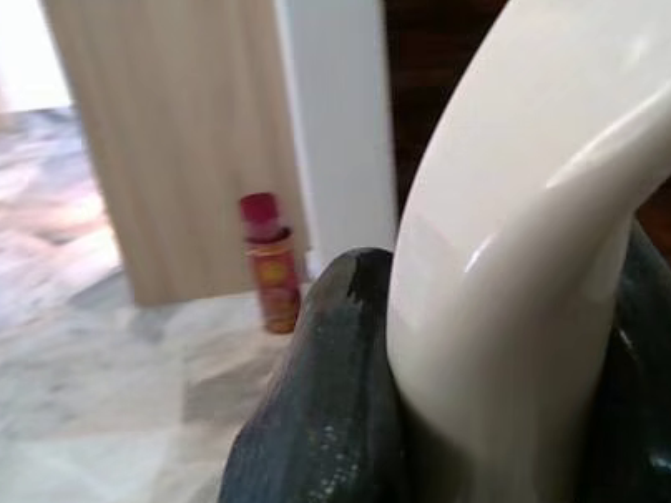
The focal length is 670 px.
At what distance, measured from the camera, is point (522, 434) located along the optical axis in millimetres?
60

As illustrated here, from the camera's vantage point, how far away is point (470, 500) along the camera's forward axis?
6.6cm

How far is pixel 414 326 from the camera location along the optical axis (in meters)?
0.06

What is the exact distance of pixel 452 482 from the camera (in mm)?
64

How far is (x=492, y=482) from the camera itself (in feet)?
0.21
